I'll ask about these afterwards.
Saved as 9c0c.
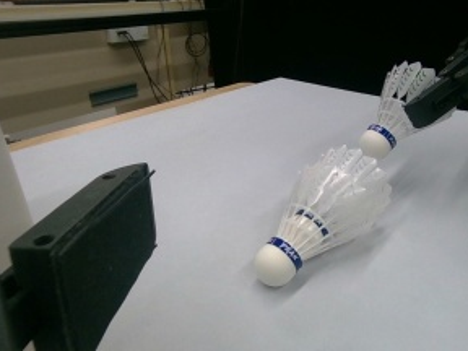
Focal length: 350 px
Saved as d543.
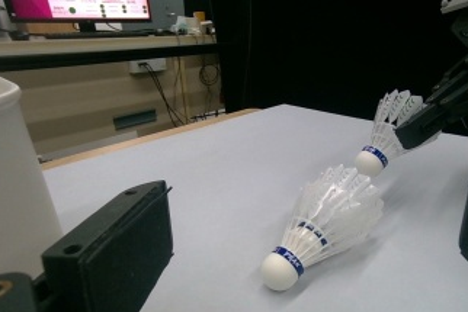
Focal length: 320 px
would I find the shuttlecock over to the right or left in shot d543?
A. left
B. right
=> B. right
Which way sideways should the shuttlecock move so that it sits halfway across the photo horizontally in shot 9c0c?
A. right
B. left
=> B. left
